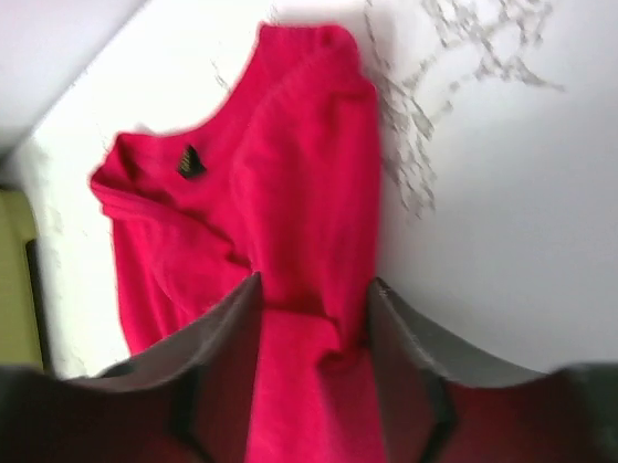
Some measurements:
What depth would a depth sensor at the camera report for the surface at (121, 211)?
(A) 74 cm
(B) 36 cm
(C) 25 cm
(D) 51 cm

C

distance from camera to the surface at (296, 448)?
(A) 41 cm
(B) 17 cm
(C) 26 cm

B

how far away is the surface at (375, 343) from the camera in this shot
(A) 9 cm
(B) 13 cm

B

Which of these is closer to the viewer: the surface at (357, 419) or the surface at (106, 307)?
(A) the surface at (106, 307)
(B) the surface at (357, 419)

B

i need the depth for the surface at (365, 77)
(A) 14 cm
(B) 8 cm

A

